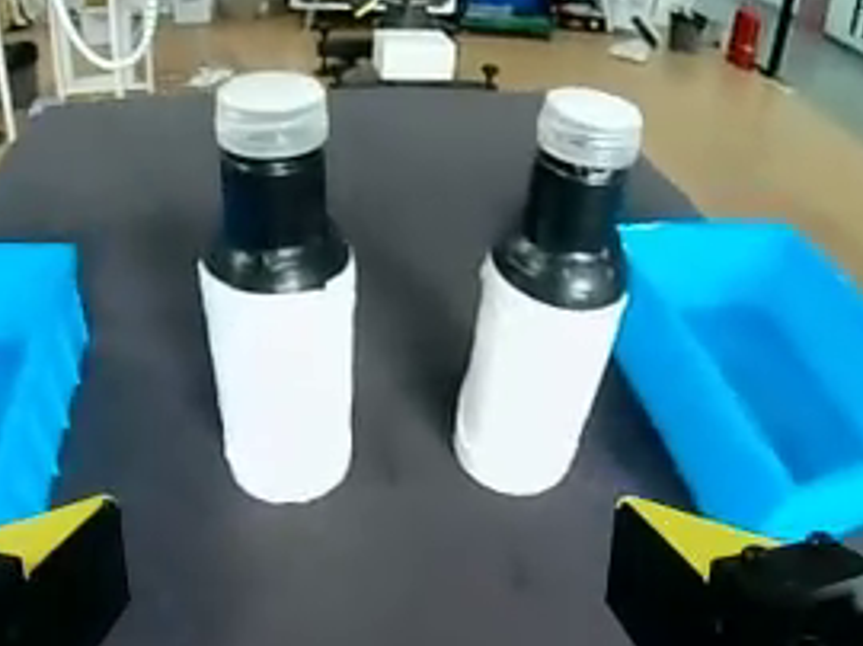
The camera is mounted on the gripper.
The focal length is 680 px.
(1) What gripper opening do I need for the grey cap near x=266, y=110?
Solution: around 0.038 m
